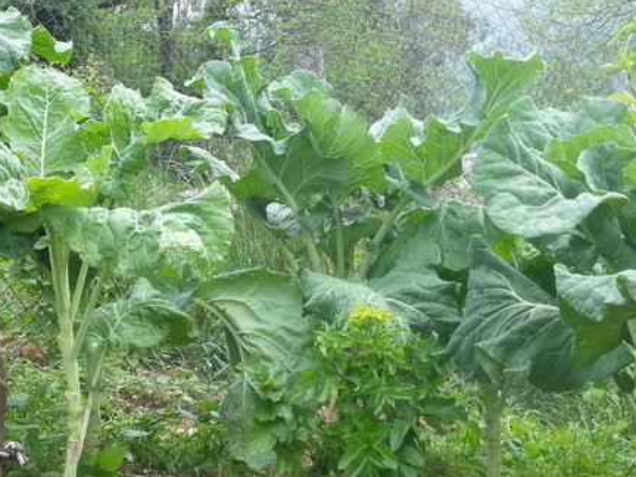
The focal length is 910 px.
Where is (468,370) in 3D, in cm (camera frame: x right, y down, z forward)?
(39, 34, 233)

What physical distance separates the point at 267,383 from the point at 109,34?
7.19m

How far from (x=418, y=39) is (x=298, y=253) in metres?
5.80

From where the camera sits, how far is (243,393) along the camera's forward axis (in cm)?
240

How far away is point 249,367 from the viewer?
236 centimetres

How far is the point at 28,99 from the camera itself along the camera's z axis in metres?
2.44

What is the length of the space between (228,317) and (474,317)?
71cm

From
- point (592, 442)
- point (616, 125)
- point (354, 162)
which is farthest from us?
point (592, 442)

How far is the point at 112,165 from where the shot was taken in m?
2.38

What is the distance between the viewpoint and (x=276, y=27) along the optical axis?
8815mm

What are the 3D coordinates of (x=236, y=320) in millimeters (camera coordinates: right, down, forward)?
(-225, 226, 2502)

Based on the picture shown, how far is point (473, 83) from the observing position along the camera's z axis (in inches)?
109

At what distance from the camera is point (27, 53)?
8.56 ft

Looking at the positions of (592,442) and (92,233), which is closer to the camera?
(92,233)

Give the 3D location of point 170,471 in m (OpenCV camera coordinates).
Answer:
(-0.48, 0.75, 2.88)

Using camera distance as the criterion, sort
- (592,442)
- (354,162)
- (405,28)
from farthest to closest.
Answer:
(405,28), (592,442), (354,162)

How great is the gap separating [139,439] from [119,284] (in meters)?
0.78

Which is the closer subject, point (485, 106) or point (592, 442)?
point (485, 106)

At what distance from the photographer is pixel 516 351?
83.8 inches

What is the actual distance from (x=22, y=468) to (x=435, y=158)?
4.69ft

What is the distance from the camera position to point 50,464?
8.47ft

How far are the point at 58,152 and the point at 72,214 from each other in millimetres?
276

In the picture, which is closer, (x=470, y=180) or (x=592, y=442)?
(x=470, y=180)
